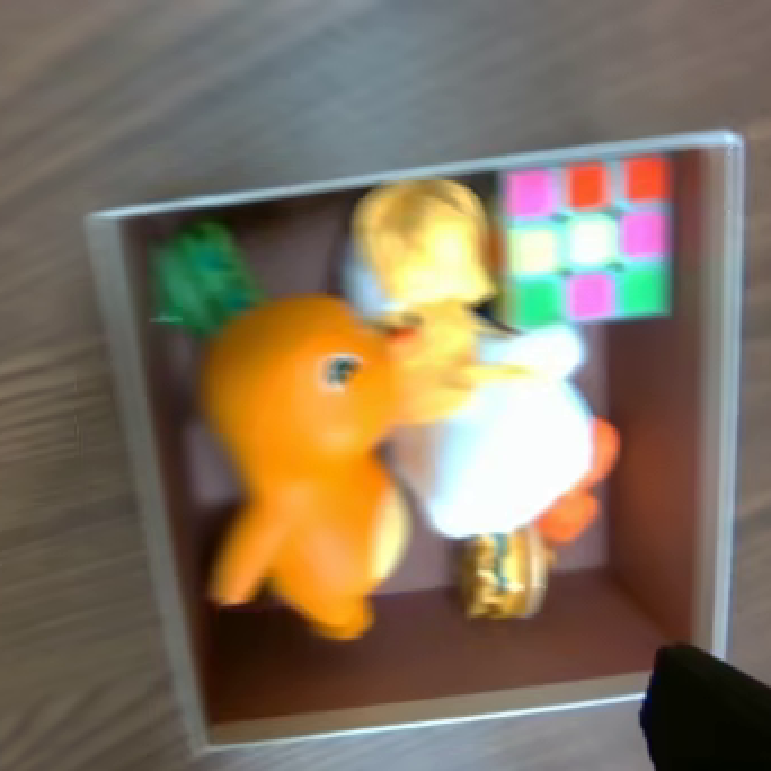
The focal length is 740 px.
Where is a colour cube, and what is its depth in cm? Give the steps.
Position in the image: (585, 210)
Edges: (506, 242), (668, 242)
Span in the image = 668 − 506 = 162 px
Physical span ≈ 5.7 cm
Distance from the camera = focal length × physical span ÷ span in the image = 740 × 5.7 ÷ 162 = 26.0 cm
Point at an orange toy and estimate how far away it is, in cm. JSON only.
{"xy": [298, 382], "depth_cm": 22.5}
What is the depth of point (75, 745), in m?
0.368
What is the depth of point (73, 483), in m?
0.332
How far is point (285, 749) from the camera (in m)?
0.372
